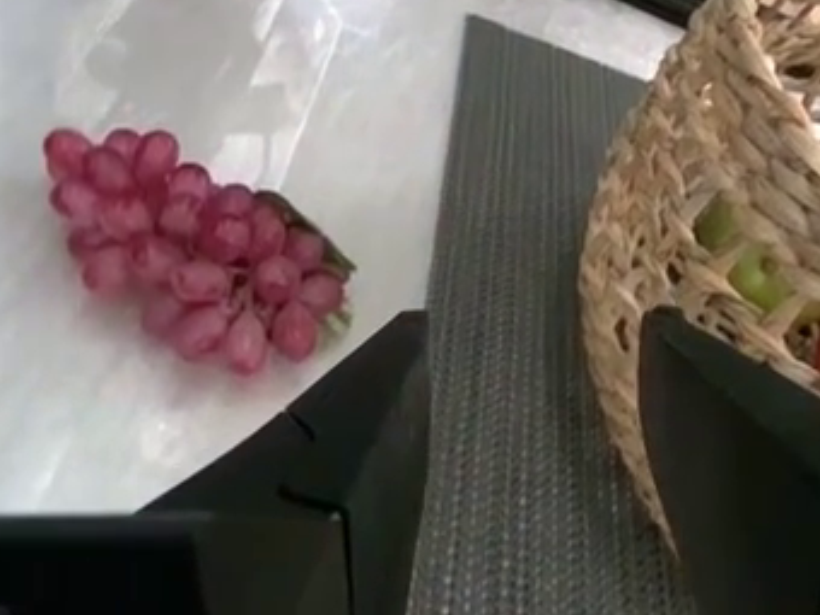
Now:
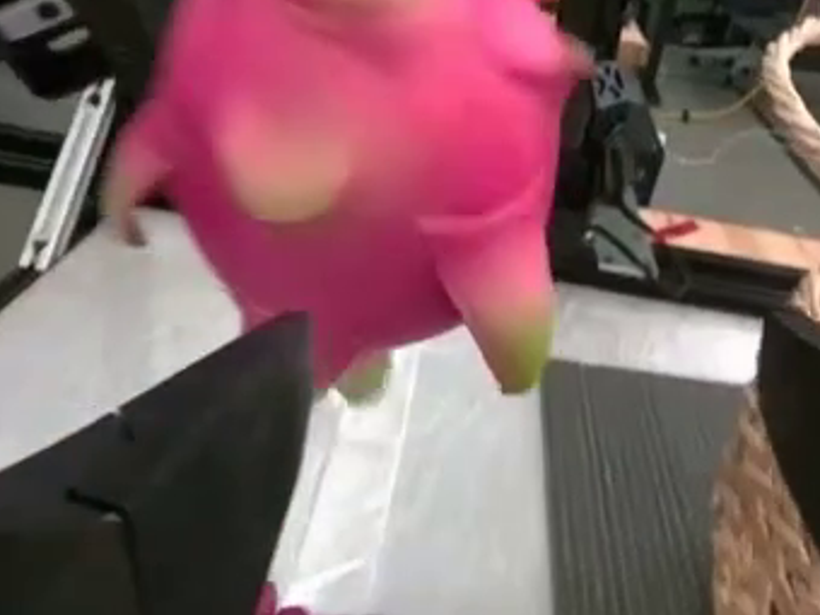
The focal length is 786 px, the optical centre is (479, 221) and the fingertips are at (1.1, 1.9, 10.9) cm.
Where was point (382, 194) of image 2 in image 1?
out of view
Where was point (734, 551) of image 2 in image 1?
[617, 192]
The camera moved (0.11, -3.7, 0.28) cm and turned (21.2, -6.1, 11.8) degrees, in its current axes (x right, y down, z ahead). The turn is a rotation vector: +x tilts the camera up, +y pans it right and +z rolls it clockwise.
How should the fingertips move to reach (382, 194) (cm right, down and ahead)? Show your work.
Match in image 1: out of view, so can't triangulate
Depth by eye ≈ 13.5 cm
Right of the camera = (x - centre x) · depth / focal length = (382 - 479) · 13.5 / 786 = -1.7 cm
Down from the camera = (y - centre y) · depth / focal length = (194 - 221) · 13.5 / 786 = -0.5 cm
From the fingertips = (right, down, depth) - fingertips = (-1.7, -0.5, 13.5) - (1.1, 1.9, 10.9) = (-2.8, -2.4, 2.6) cm
Between the fingers? no
